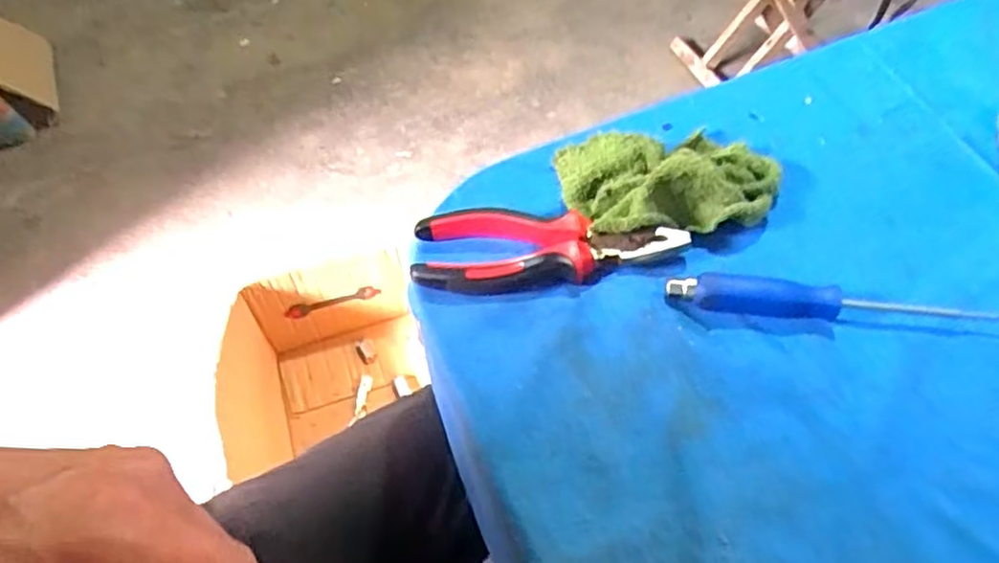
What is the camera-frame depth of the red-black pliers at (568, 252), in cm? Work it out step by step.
Edge pixels: (415, 237), (692, 237)
True size across the view ≈ 16.4 cm
Size in the image = 692 - 415 = 277 px
Focal length ≈ 690 px
Distance = focal length * true size / size in the image = 690 * 16.4 / 277 = 40.9 cm
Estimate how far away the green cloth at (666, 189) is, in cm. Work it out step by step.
Edge pixels: (559, 182), (781, 182)
True size across the view ≈ 13.8 cm
Size in the image = 781 - 559 = 222 px
Distance = focal length * true size / size in the image = 690 * 13.8 / 222 = 42.9 cm
